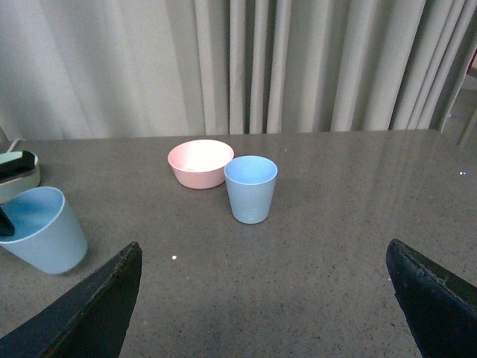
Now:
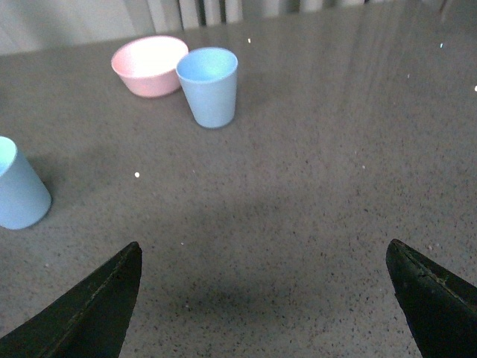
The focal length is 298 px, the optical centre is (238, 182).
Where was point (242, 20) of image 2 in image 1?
[280, 132]
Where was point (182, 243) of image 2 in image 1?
[208, 331]
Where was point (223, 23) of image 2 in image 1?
[264, 133]
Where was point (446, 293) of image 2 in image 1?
on the gripper
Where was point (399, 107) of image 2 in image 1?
[423, 225]
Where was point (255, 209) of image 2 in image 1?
[281, 307]
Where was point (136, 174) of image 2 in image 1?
[173, 257]
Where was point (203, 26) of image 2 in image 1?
[247, 134]
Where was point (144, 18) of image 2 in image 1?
[198, 122]
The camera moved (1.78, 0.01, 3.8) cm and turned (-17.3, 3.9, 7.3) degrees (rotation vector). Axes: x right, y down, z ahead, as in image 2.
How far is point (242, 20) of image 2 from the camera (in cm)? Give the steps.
Same point in image 1: (280, 132)
Lens distortion: small
With the camera's turn undone = (280, 132) rotated by (17.3, -3.9, -7.3) degrees = (249, 28)
Shift in y = 28 - 20 = 8 px, too small to triangulate
Estimated depth ~ 61.5 cm
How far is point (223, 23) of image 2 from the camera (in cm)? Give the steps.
Same point in image 1: (264, 133)
Lens distortion: small
With the camera's turn undone = (264, 133) rotated by (17.3, -3.9, -7.3) degrees = (232, 31)
Shift in x = 232 - 223 = 9 px, too small to triangulate
Estimated depth ~ 61.0 cm
